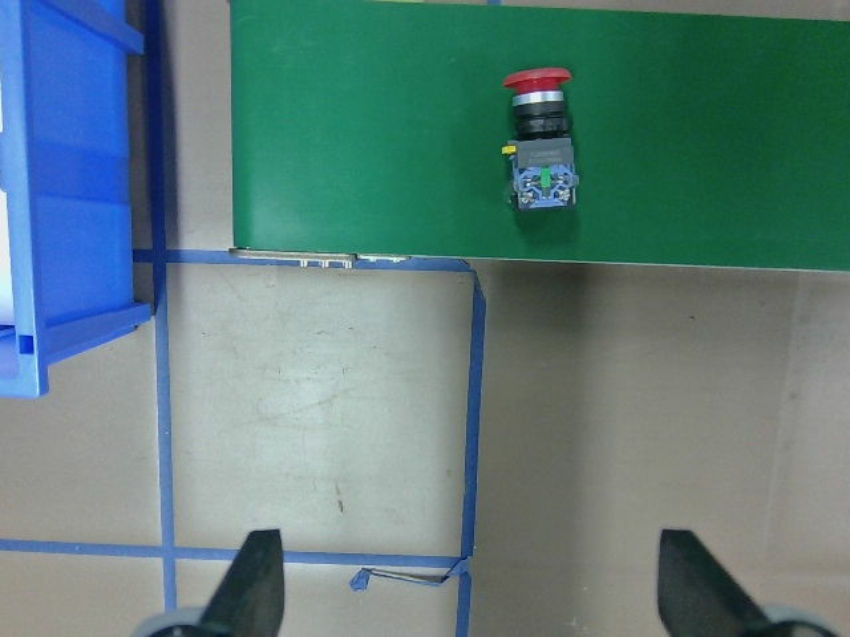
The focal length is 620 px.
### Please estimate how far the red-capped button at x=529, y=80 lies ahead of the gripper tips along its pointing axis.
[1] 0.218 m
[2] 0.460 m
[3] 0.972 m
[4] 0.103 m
1

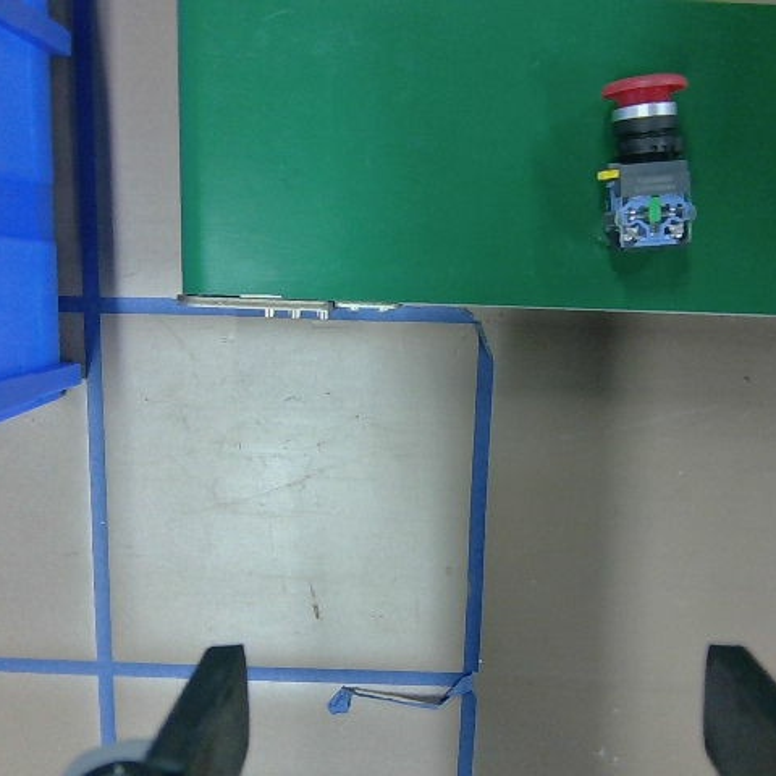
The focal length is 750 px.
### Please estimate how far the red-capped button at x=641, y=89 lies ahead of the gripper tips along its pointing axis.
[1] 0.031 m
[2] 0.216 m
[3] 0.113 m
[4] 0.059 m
2

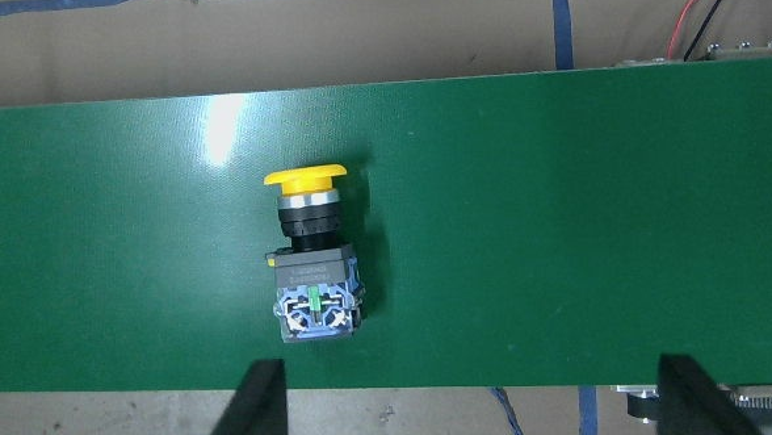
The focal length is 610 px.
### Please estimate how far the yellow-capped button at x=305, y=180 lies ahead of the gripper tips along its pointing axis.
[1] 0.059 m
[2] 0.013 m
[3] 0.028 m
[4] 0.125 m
4

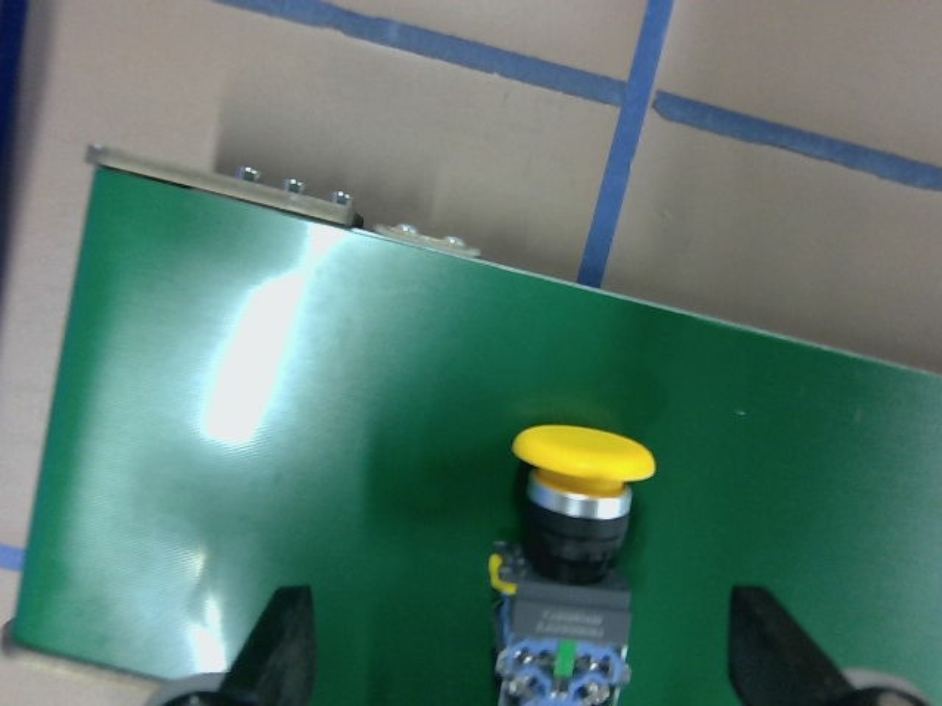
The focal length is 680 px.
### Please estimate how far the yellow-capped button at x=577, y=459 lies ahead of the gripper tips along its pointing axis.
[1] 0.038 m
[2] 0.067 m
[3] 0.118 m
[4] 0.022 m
1

